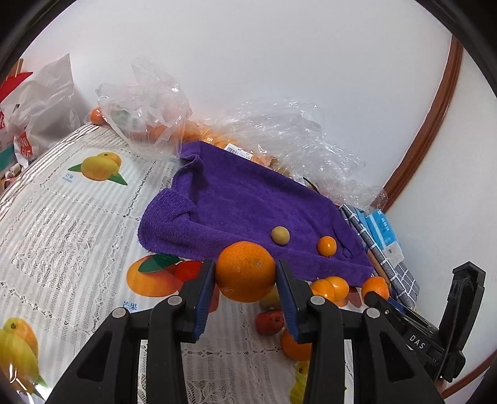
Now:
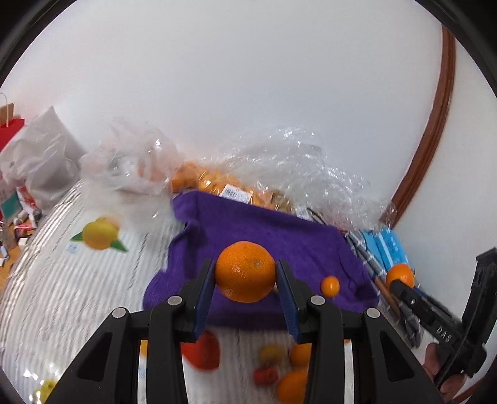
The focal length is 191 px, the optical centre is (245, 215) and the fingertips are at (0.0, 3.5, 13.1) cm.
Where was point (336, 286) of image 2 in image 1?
[333, 246]
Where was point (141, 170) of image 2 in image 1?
[152, 113]
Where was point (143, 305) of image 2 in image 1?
[138, 233]
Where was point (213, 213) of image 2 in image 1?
[216, 164]
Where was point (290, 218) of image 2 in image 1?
[288, 181]
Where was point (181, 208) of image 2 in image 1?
[187, 150]
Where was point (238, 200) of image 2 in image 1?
[240, 156]
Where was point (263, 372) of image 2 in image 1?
[267, 316]
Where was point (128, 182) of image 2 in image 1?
[136, 124]
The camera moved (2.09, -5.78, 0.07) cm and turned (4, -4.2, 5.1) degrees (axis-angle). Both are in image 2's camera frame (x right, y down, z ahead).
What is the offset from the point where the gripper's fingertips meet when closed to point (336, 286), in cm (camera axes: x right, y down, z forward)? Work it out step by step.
Same point in image 1: (333, 246)
Lens distortion: too large to triangulate
Depth ~ 25.9 cm
Right of the camera ~ 14.1 cm
Down from the camera ~ 11.1 cm
From the fingertips = (right, down, depth) - fingertips = (14.1, 11.1, 25.9) - (0.0, 3.5, 13.1) = (14.1, 7.6, 12.8) cm
Between the fingers? no
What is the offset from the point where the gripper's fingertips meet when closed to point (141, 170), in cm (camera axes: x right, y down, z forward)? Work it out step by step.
Same point in image 1: (152, 113)
Lens distortion: too large to triangulate
Depth ~ 22.0 cm
Right of the camera ~ -13.8 cm
Down from the camera ~ -6.0 cm
From the fingertips = (right, down, depth) - fingertips = (-13.8, -6.0, 22.0) - (0.0, 3.5, 13.1) = (-13.8, -9.5, 8.9) cm
Between the fingers? no
